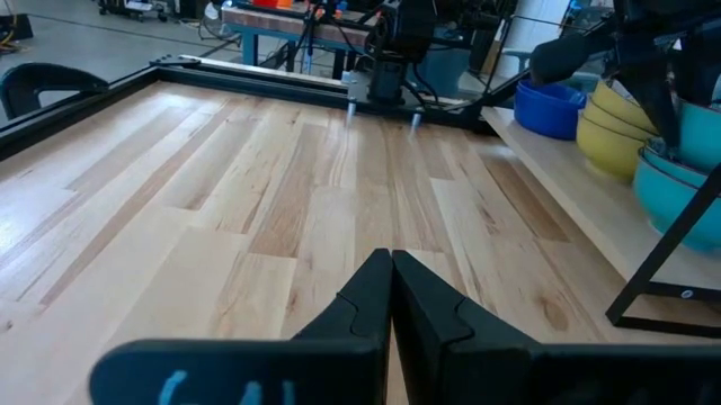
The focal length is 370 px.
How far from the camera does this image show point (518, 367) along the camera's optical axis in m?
0.040

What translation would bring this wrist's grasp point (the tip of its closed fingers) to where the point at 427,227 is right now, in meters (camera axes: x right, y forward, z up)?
(0.051, 0.234, -0.001)

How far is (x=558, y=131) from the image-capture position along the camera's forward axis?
0.489 m

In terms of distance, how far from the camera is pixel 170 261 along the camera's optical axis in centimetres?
25.3

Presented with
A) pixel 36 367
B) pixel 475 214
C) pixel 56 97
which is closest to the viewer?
pixel 36 367

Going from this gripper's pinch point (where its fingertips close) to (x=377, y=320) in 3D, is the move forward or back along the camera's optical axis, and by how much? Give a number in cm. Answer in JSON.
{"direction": "back", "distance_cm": 4.5}

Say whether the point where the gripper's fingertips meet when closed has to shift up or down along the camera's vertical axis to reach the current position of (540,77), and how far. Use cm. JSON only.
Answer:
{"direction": "up", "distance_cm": 12.3}

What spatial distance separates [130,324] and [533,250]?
1.064ft

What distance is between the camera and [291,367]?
0.034 m

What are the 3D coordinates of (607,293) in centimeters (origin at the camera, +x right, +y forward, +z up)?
(20.7, 30.6, -7.3)

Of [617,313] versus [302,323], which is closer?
[302,323]

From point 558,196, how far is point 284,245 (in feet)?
0.879

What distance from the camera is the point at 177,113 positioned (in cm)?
47.3

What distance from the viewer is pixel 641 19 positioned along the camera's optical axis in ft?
0.850

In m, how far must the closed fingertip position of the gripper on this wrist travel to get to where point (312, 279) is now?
0.163

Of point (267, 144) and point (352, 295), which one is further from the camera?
point (267, 144)

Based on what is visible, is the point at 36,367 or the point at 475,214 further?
the point at 475,214

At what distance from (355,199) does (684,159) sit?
10.52 inches

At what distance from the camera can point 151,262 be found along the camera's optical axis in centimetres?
24.9

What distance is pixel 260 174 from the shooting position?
1.235 ft

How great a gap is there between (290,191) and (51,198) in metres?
0.191

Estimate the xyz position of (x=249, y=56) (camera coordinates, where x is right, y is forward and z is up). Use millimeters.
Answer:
(-487, 1561, 644)

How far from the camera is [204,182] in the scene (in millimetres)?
346

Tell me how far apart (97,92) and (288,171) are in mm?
273

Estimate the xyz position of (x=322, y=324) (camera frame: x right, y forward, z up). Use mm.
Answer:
(-7, 62, -20)

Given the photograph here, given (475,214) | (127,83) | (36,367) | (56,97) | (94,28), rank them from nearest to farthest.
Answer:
(36,367) < (475,214) < (56,97) < (127,83) < (94,28)

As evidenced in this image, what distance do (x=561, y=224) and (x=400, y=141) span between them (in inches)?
9.20
